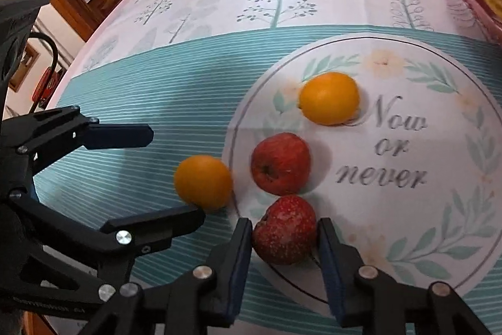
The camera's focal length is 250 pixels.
- Suppose someone pokes the yellow lemon at (329, 99) so it slides left in the picture; does it go toward the centre or away from the centre of the frame? Answer in JSON.
- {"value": "toward the centre"}
- Which of the red apple at (281, 157) or the yellow lemon at (329, 99) would a wiper moving upward from the image's bottom border reach sooner? Answer in JSON.
- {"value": "the red apple"}
- Scanning upward from the bottom edge of the image, which of the red apple at (281, 157) or the yellow lemon at (329, 99) do you hit last? Answer in JSON.
- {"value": "the yellow lemon"}
